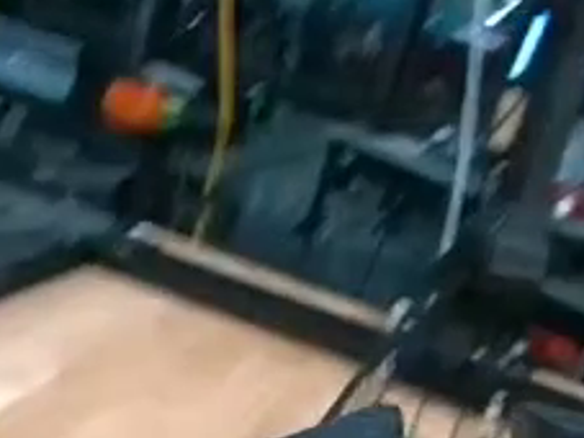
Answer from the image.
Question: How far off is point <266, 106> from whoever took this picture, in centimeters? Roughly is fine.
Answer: Maybe 334 cm.

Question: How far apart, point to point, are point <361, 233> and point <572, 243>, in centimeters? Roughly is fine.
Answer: Somewhere around 224 cm.

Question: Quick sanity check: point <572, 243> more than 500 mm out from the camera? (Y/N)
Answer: Y.

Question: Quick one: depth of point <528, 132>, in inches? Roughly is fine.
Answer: It's roughly 29 in from the lens.

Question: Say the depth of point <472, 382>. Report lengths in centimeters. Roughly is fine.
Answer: Close to 75 cm.

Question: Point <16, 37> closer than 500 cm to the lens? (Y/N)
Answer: Y.

